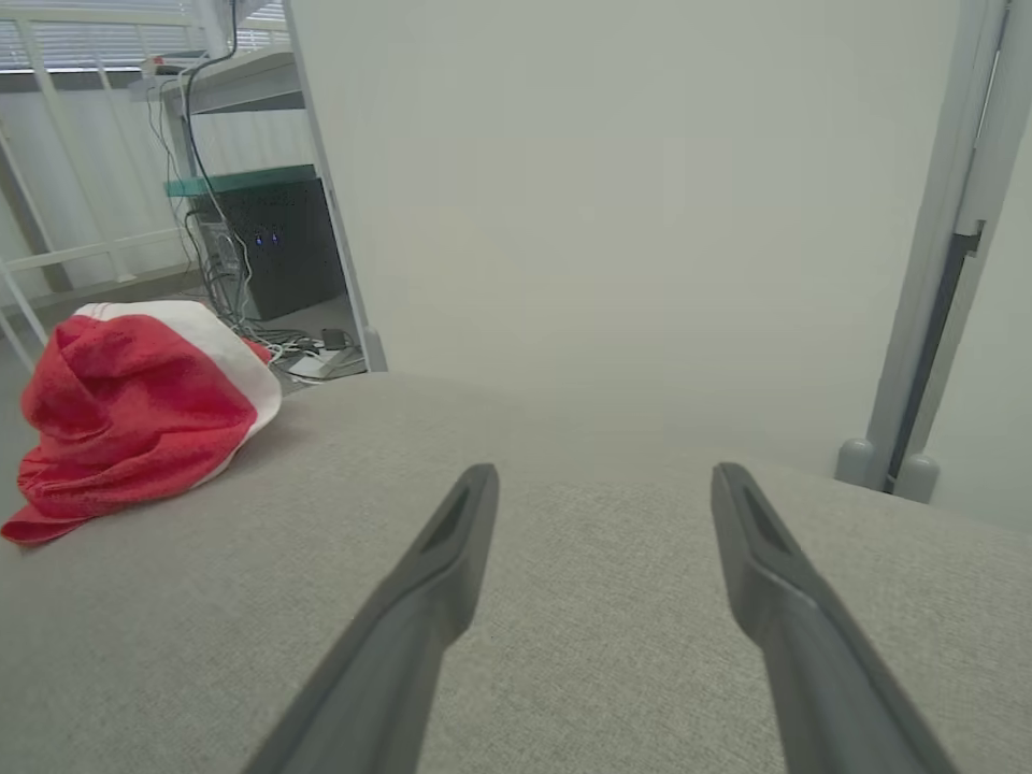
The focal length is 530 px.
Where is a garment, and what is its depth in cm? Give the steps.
Pixel: (152, 393)
Endpoints: (84, 306), (154, 498)
Size in pixels = sqrt((154 - 84)**2 + (498 - 306)**2) = 204 px
Actual size ~ 14.6 cm
Distance = focal length * actual size / size in pixels = 530 * 14.6 / 204 = 37.9 cm
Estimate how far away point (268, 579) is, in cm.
30.1
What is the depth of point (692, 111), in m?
0.61
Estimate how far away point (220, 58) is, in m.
1.21
